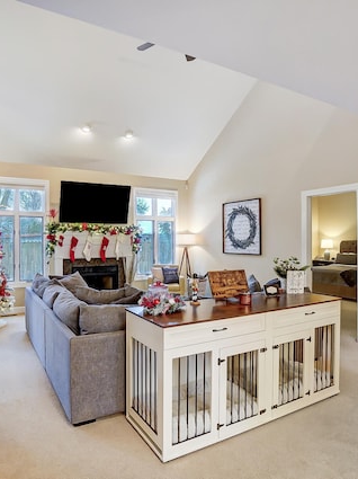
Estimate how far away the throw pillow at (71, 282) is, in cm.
384.0
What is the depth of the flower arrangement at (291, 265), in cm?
320.5
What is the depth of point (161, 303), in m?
2.28
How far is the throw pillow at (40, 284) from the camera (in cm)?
424.0
